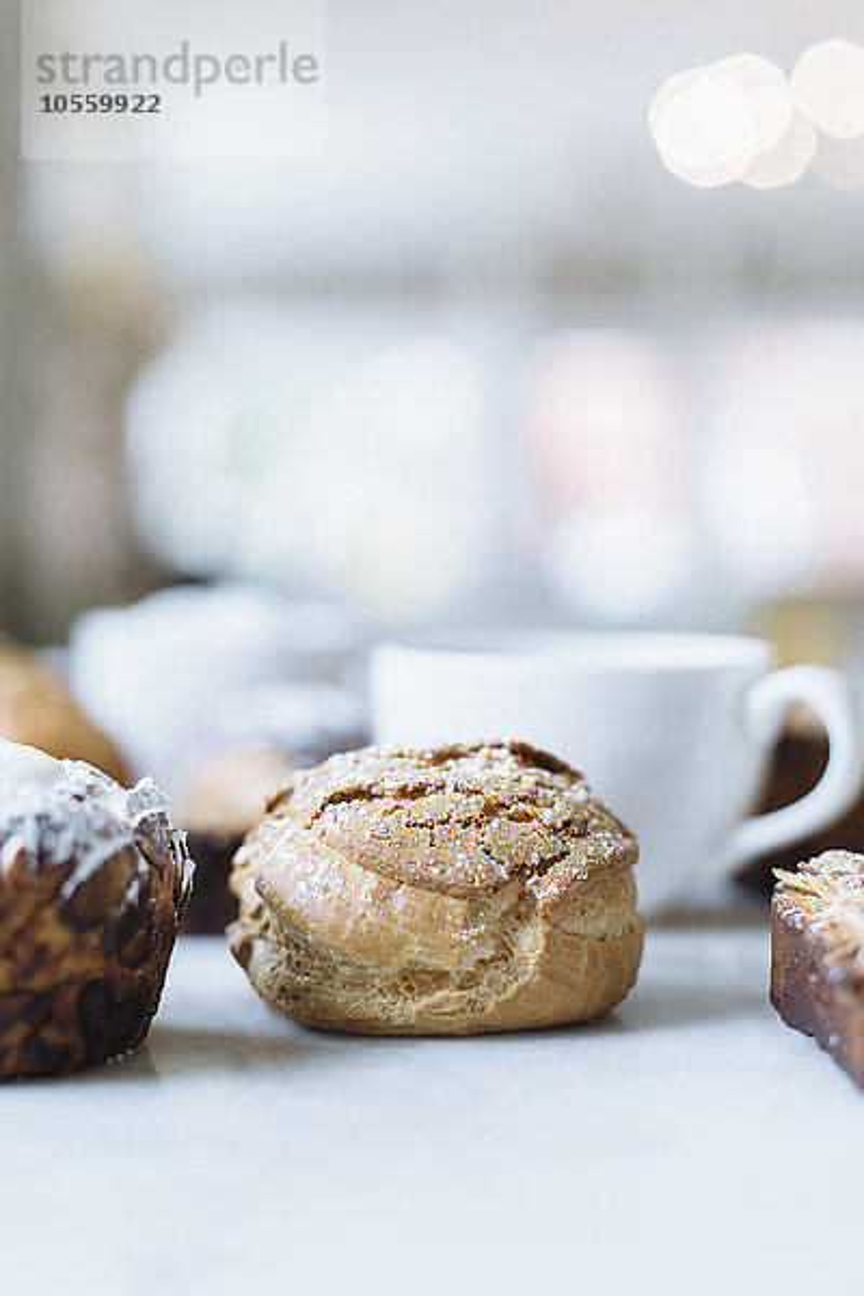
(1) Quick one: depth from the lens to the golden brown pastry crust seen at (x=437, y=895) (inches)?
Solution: Approximately 16.2 inches.
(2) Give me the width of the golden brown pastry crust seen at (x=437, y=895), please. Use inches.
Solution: roughly 2.8 inches
